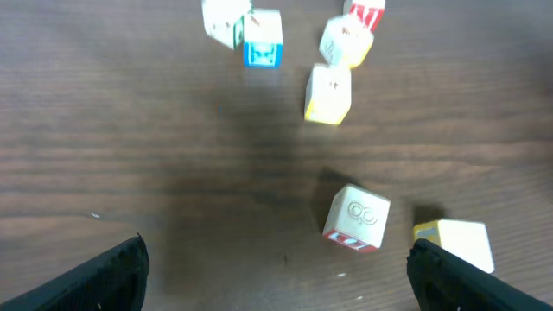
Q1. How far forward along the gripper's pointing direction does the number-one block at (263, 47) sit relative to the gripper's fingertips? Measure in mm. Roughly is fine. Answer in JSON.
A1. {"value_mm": 165}

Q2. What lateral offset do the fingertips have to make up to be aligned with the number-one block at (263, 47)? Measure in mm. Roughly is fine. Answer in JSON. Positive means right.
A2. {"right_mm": -11}

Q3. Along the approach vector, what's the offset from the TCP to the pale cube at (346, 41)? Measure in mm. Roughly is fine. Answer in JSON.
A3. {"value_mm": 174}

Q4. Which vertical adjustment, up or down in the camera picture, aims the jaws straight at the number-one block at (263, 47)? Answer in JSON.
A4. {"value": "up"}

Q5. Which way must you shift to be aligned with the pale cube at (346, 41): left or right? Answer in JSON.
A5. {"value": "right"}

